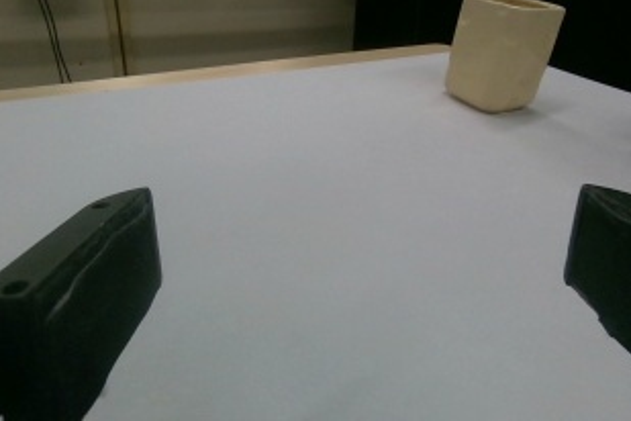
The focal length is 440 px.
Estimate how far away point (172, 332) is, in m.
0.199
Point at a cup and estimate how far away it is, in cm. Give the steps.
Pixel: (507, 33)
Endpoints: (453, 41), (546, 64)
Size in the image = √((546 − 453)² + (64 − 41)²) = 96 px
Real size ≈ 9.7 cm
Distance from the camera = focal length × real size / size in the image = 440 × 9.7 / 96 = 44.5 cm
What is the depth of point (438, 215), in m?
0.298
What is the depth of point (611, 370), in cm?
20.4
